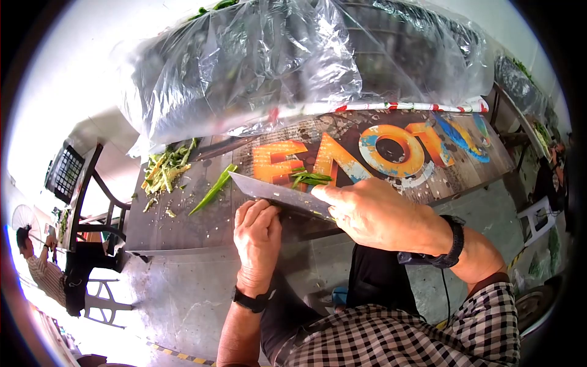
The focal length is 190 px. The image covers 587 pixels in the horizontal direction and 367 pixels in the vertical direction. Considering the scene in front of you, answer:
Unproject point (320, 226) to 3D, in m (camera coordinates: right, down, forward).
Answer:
(0.045, 0.061, 0.303)

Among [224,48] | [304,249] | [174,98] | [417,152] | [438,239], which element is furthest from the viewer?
[304,249]

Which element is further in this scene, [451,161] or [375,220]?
[451,161]

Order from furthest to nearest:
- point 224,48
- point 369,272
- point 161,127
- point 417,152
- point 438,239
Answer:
point 369,272
point 417,152
point 161,127
point 224,48
point 438,239

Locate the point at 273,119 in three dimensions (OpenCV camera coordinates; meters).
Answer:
(-0.040, -0.146, 0.373)

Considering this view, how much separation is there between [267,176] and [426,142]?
37.1 centimetres

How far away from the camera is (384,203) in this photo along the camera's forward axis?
0.551 ft

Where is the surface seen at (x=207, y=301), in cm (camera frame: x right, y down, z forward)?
(-51.6, 67.9, 90.3)

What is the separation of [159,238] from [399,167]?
52.4 cm

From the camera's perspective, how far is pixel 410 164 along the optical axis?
1.075 feet

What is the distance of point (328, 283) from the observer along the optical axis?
2.904 ft

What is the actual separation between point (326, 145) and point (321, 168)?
2.30 inches

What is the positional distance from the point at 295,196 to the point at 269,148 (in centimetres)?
17.9

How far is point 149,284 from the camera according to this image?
38.35 inches

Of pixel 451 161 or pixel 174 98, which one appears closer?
pixel 174 98

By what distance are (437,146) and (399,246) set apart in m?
0.339

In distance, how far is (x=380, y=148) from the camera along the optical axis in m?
0.354

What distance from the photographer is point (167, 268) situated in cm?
103.0

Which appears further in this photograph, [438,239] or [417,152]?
[417,152]

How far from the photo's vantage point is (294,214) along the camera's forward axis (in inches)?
12.27

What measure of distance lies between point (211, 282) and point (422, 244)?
112.3 cm

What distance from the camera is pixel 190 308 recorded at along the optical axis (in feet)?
2.898

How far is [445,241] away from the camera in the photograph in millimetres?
142
